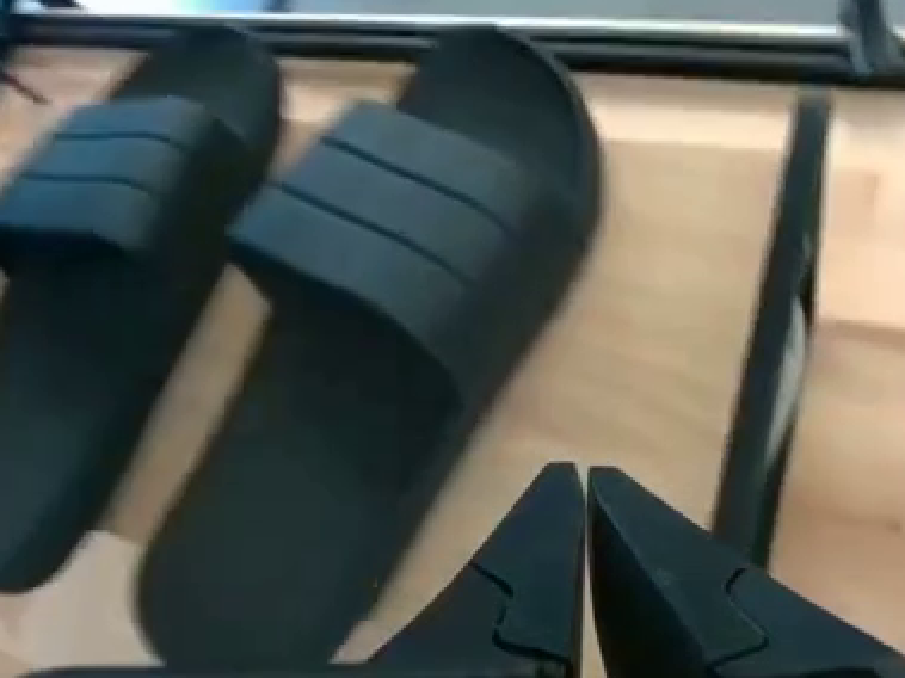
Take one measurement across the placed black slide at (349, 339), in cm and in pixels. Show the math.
Physical size ≈ 25.9 cm
Endpoints: (157, 650), (531, 46)
Apparent size = √((531 − 157)² + (650 − 46)²) = 710 px
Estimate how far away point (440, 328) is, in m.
0.246
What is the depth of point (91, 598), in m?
0.476
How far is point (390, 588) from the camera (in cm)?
26.6
